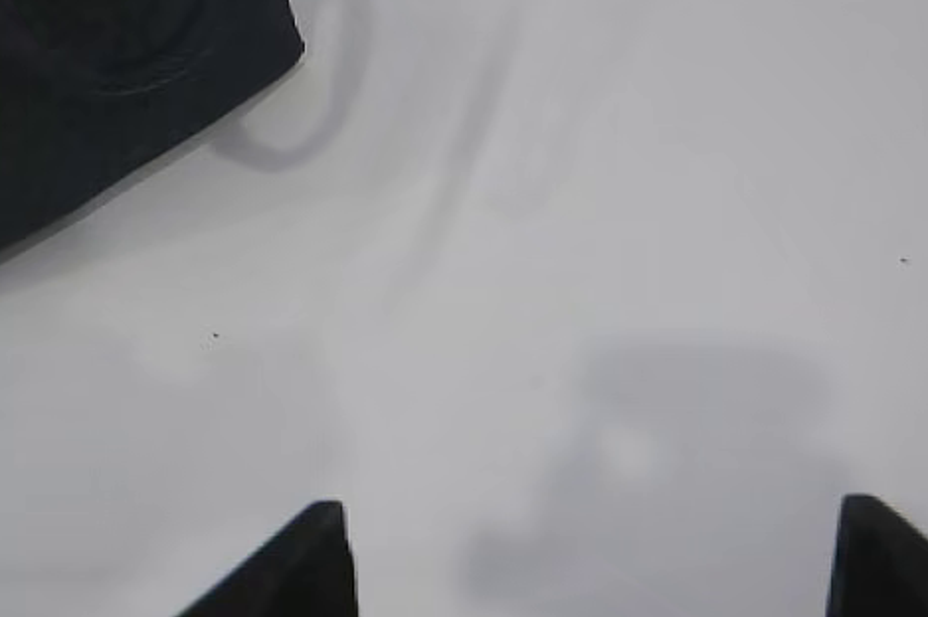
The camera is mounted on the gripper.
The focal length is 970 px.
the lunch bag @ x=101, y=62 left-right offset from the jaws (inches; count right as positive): -6.7
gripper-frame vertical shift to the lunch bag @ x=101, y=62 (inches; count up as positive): 1.0
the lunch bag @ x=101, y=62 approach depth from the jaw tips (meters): 0.270
